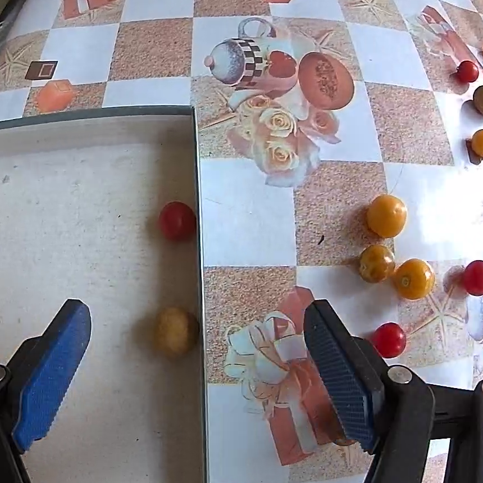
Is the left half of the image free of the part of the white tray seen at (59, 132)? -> No.
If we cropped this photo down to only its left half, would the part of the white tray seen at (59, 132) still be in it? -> Yes.
